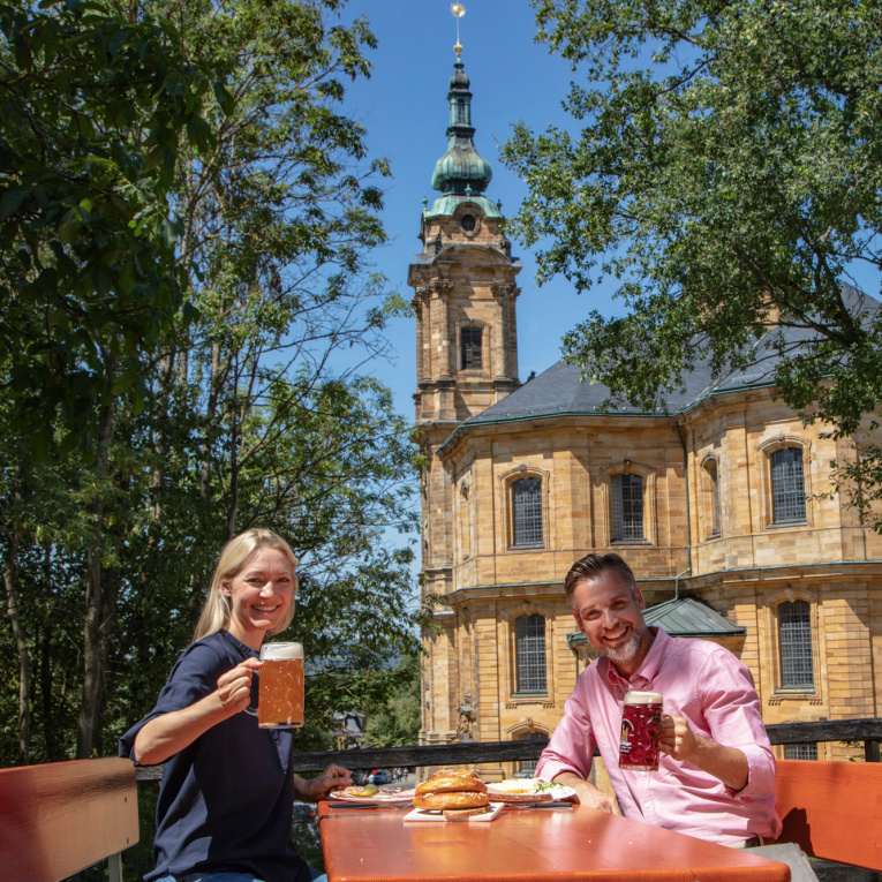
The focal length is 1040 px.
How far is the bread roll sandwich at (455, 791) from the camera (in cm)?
327.1
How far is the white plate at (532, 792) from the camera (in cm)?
355.1
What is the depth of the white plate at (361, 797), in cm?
367.0
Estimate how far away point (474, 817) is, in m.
3.133
